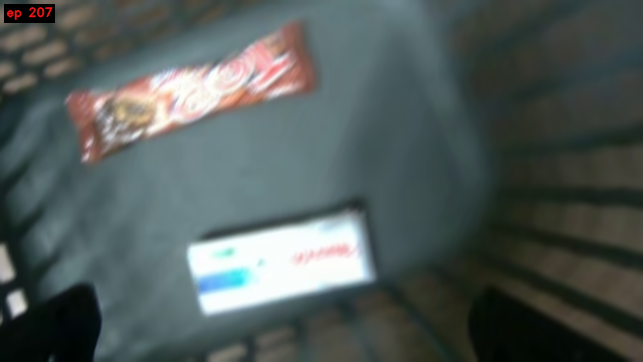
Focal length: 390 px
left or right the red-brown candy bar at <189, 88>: left
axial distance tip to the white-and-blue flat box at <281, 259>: 6 inches
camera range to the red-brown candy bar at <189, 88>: 12 inches
